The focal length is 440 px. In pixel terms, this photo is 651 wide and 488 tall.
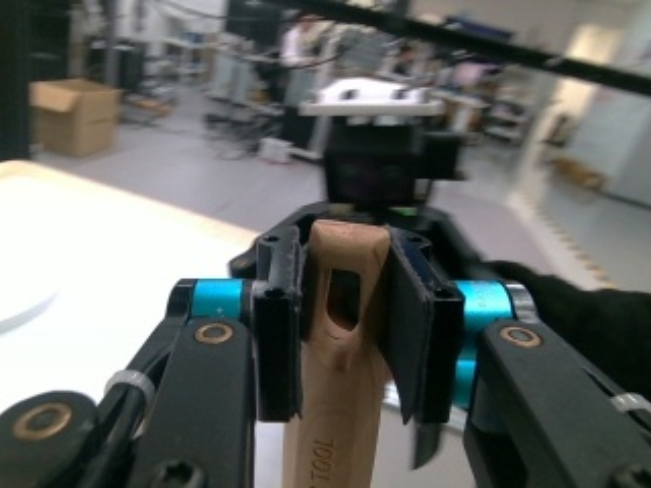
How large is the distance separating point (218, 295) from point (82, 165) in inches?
99.97

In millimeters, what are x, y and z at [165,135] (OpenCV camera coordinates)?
(-1192, -812, 3205)

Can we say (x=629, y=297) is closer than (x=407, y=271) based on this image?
No

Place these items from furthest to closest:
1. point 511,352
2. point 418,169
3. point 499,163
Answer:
point 499,163
point 418,169
point 511,352

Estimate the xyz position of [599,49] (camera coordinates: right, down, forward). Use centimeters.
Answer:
(275.5, -196.4, 460.1)

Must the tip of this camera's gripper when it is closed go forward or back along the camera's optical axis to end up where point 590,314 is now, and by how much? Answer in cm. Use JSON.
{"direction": "forward", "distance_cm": 17.2}

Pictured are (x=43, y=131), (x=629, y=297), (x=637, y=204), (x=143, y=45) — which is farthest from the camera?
(x=637, y=204)

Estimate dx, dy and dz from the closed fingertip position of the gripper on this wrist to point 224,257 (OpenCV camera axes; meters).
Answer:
(-0.130, 0.011, 0.435)

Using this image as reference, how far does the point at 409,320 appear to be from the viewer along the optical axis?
83 mm

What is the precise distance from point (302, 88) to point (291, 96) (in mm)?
105

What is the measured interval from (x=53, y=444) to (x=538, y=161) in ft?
17.27

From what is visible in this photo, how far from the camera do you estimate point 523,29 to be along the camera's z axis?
4610mm

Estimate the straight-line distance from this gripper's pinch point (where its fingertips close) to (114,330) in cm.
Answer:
32.8

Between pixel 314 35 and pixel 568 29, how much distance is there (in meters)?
2.81

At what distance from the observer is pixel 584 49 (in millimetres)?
4623

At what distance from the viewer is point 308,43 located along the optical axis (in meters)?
3.50

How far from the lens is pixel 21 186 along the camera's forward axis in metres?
0.57

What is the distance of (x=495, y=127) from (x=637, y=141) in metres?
1.27

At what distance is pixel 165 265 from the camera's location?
493mm

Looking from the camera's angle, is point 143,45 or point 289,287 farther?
point 143,45

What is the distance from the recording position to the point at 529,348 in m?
0.07

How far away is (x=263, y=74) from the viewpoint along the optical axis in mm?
3578

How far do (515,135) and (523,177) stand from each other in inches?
19.19

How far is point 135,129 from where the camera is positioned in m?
3.13

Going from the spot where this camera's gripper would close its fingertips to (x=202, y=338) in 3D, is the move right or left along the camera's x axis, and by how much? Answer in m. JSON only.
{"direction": "left", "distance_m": 0.022}

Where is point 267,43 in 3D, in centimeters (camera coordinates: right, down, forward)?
(-45.8, -157.5, 342.0)

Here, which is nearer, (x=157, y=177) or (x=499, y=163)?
(x=157, y=177)
